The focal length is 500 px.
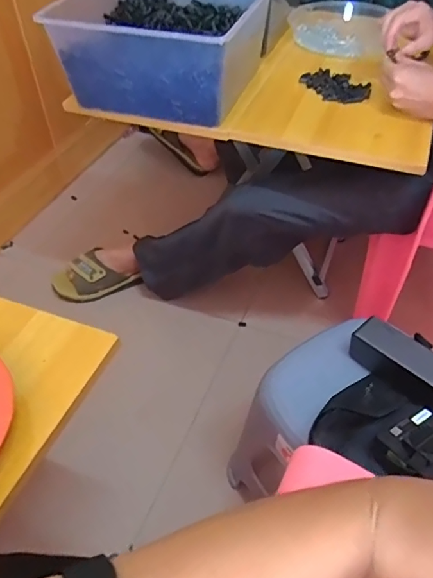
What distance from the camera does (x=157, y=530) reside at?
3.173 ft

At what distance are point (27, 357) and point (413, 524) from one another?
0.360m

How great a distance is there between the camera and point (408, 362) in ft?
2.113

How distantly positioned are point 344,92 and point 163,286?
57.4 cm

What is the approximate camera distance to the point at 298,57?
97.5cm

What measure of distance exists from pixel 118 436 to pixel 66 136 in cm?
93.5

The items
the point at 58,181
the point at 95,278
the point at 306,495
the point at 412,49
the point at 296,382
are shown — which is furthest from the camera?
the point at 58,181

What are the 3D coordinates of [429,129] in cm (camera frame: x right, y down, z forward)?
(33.6, -25.2, 77.7)

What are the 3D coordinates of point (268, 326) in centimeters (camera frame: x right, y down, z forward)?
(12.2, 8.9, 117.3)

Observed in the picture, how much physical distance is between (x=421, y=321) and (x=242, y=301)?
45.0 centimetres

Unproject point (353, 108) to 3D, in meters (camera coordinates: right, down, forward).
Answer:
(0.230, -0.301, 0.829)

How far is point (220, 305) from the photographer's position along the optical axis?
1.183m

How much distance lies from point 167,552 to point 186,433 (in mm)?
790

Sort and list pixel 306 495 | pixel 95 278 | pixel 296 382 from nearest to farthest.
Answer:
1. pixel 306 495
2. pixel 296 382
3. pixel 95 278

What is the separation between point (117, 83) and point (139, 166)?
84.7 cm

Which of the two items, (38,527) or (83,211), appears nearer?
(38,527)

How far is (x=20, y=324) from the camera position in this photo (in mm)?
511

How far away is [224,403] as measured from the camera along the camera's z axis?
108.1 centimetres

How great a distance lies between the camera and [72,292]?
4.085ft

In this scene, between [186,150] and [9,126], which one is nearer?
[9,126]

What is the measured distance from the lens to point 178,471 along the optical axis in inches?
40.17

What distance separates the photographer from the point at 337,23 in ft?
3.499

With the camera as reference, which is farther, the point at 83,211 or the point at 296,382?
the point at 83,211
